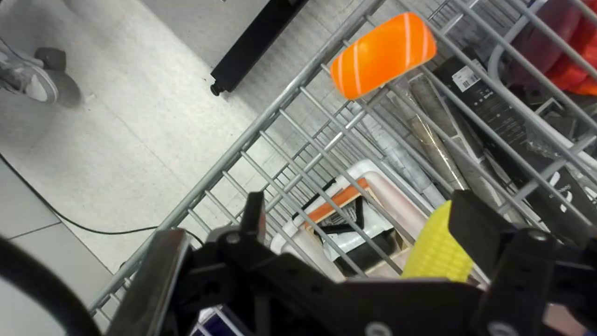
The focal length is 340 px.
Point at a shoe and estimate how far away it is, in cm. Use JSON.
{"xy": [25, 80], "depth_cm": 91.1}
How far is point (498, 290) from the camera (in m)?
0.083
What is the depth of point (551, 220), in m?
0.672
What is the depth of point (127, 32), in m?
0.982
